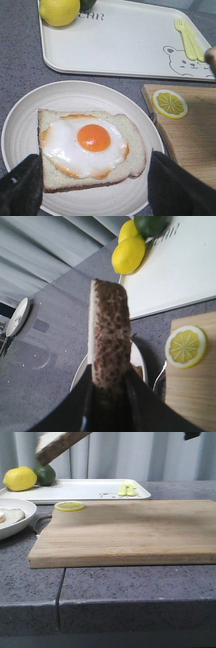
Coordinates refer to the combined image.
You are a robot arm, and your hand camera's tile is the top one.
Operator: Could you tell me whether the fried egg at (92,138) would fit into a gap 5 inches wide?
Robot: Yes
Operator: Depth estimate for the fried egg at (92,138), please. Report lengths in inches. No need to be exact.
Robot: 12 inches
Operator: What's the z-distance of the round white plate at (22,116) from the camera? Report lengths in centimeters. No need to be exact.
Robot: 32 centimeters
